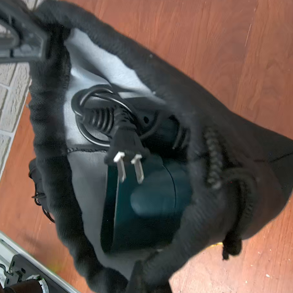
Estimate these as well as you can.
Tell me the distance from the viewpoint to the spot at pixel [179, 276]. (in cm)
31.6 centimeters

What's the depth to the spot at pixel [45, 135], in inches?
5.7 inches

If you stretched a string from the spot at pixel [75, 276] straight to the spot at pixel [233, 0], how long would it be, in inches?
20.9 inches

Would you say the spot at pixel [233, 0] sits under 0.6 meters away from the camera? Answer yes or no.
yes

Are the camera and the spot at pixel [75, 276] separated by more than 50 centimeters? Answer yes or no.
no

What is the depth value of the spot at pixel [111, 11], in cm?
48.7 centimeters

